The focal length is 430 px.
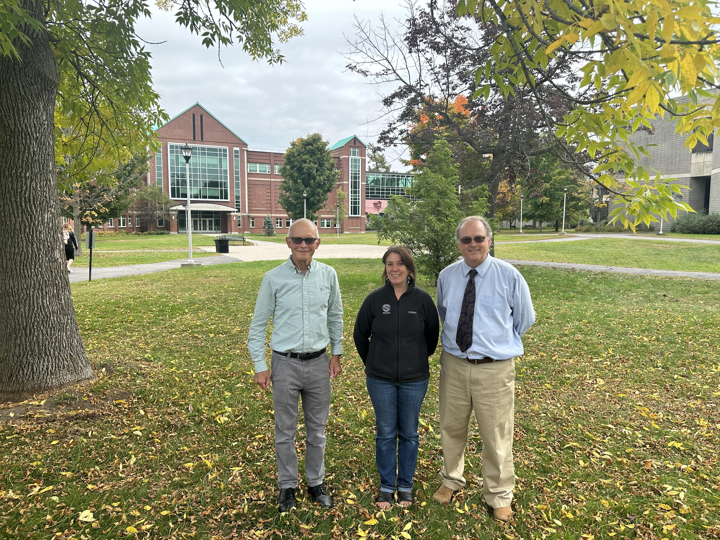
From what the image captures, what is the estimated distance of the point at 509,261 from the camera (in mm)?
19047

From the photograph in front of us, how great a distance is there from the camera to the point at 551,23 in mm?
2758

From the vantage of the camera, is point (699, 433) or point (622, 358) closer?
point (699, 433)

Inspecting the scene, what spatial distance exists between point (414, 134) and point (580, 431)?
10780mm

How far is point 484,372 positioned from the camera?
283 centimetres

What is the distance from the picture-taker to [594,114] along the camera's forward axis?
9.28 ft

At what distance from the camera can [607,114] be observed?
2.59 meters

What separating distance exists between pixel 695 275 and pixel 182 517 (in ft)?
53.8

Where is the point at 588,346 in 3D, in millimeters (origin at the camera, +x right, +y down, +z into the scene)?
(3712, 1241, 6910)

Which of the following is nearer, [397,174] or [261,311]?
[261,311]

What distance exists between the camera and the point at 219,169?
5762cm

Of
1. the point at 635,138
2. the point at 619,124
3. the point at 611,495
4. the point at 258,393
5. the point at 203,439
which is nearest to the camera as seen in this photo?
the point at 619,124

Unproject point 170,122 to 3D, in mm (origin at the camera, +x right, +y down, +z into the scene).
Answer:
(-25435, -19870, 57219)

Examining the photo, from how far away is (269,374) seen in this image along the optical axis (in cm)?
301

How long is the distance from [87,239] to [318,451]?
12084mm

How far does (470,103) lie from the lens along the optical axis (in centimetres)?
1217

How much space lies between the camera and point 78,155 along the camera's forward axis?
6.88 meters

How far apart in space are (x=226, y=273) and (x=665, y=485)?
46.3 ft

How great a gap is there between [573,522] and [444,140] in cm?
960

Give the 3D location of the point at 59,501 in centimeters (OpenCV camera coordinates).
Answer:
(-212, 163, 300)

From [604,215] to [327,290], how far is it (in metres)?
69.0

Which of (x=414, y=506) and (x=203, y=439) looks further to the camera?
(x=203, y=439)

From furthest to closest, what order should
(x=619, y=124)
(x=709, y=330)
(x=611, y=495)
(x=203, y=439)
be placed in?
1. (x=709, y=330)
2. (x=203, y=439)
3. (x=611, y=495)
4. (x=619, y=124)
